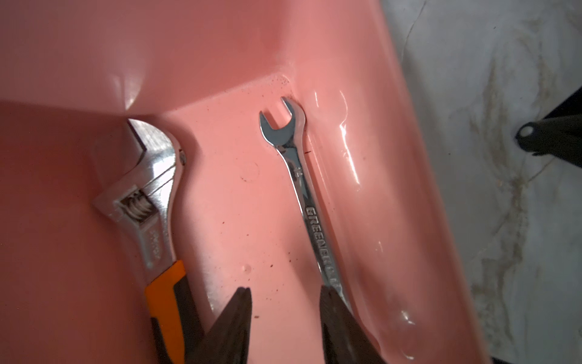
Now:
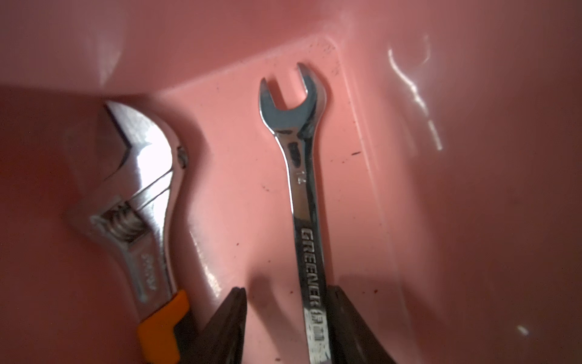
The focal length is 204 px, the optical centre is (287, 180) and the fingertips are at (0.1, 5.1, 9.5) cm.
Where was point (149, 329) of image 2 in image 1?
[154, 289]
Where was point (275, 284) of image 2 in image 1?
[252, 253]
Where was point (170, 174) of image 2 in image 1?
[173, 169]
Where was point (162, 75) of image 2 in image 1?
[169, 101]
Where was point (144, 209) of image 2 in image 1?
[153, 194]
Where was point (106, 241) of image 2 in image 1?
[123, 220]
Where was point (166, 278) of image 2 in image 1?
[168, 250]
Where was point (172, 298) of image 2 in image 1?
[172, 265]
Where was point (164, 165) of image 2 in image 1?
[169, 162]
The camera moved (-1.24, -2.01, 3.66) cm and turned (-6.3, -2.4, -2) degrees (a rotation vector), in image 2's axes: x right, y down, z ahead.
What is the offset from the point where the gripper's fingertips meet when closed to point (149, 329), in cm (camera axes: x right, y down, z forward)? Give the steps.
Same point in image 1: (154, 289)
Lens distortion: small
Corrected for the turn = (154, 289) rotated by (6.3, 2.4, 2) degrees = (169, 255)
Disparity in y = 255 - 329 = -74 px
Pixels from centre = 255 - 180 = 75 px
Depth = (focal length * move down - pixels from centre * move ahead) / disparity = (204 * (-2.01) - 75 * 3.66) / (-74) = (-410.04 - 274.5) / (-74) = -684.54 / (-74) = 9.3 cm
Right of the camera: about -6.3 cm
Down from the camera: about 6.3 cm
From the fingertips = (right, down, depth) - fingertips = (-6.3, 6.3, 9.3) - (0.1, 5.1, 9.5) = (-6.4, 1.2, -0.2) cm
Would the fingertips close on that exact spot? no
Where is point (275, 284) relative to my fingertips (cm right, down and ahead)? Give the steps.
Same point in image 1: (252, 253)
Lens distortion: small
Corrected for the turn = (252, 253) rotated by (6.3, 2.4, 2) degrees = (260, 227)
Disparity in y = 227 - 284 = -57 px
Pixels from centre = 227 - 180 = 47 px
Depth = (focal length * move down - pixels from centre * move ahead) / disparity = (204 * (-2.01) - 47 * 3.66) / (-57) = (-410.04 - 172.02) / (-57) = -582.06 / (-57) = 10.2 cm
Right of the camera: about -0.6 cm
Down from the camera: about 4.8 cm
From the fingertips = (right, down, depth) - fingertips = (-0.6, 4.8, 10.2) - (0.1, 5.1, 9.5) = (-0.7, -0.3, 0.7) cm
Would the fingertips close on that exact spot? maybe
